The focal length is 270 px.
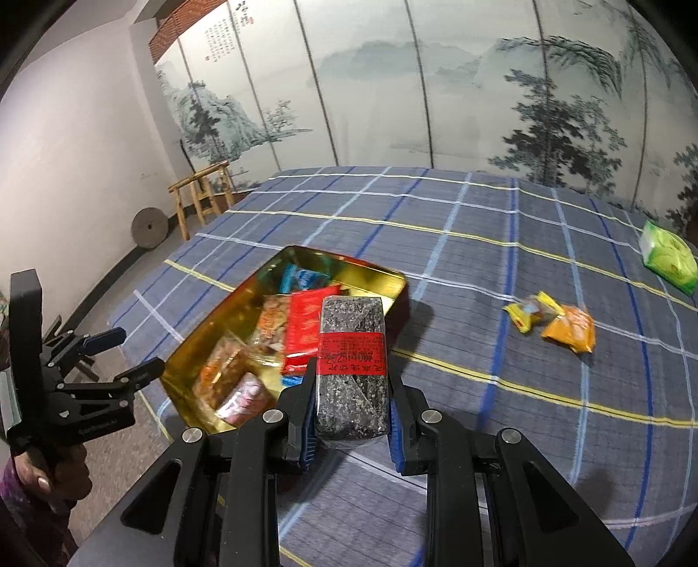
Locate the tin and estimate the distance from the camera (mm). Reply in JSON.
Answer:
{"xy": [393, 279], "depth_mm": 273}

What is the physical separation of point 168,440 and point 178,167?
11.059 feet

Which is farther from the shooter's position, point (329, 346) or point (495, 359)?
point (495, 359)

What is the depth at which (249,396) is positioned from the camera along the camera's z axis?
0.702 ft

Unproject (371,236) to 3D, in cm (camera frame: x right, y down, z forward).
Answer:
(3.3, -9.2, 41.2)

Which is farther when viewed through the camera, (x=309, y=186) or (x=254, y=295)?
(x=309, y=186)

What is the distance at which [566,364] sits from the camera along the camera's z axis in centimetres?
19.6

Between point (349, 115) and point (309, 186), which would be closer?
point (309, 186)

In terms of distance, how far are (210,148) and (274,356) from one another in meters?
2.058

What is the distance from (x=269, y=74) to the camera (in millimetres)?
1042

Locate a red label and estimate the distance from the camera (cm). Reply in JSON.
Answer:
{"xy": [352, 349], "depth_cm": 10.2}

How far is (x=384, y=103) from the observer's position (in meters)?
0.936

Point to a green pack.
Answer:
[668,255]

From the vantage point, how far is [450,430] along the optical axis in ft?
0.217

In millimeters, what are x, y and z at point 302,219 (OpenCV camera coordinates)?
(-93, -148, 503)

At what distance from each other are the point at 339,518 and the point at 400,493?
0.170ft

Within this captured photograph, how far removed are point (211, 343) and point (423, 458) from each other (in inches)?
11.43

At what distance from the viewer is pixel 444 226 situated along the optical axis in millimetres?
397

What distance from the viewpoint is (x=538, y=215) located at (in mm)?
380

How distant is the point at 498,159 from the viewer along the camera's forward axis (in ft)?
2.841
